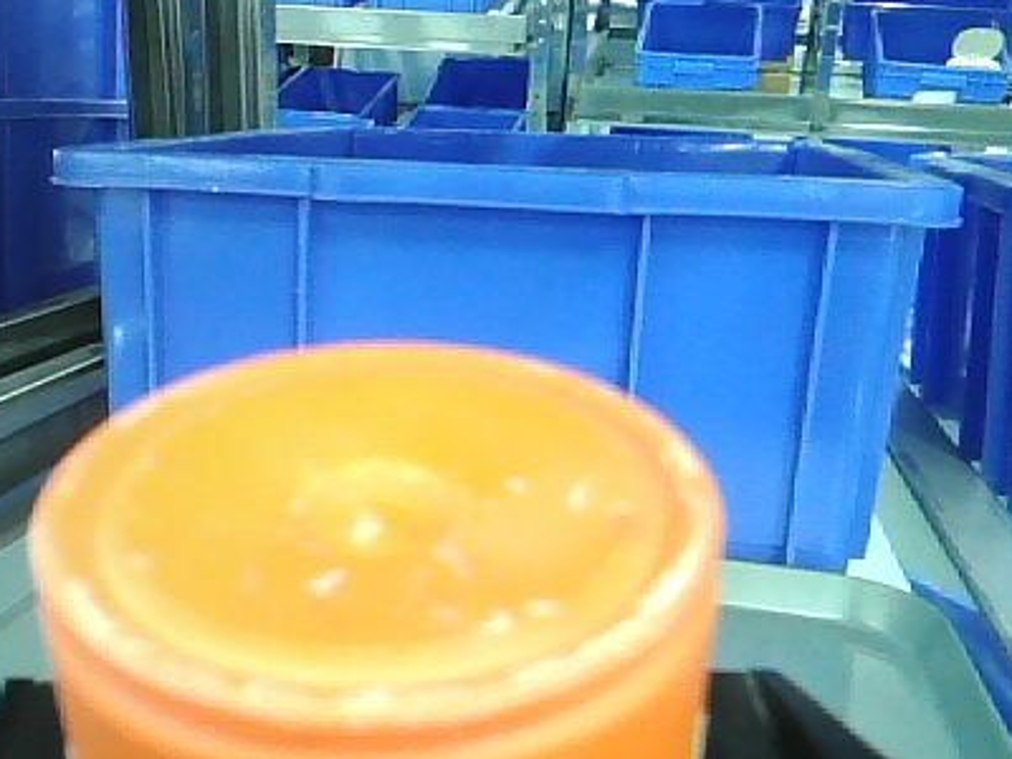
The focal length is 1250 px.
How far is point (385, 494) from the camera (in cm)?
8.5
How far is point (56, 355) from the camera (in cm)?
92.5
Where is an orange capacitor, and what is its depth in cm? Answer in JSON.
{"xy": [378, 613], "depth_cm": 7.5}
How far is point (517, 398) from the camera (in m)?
0.095
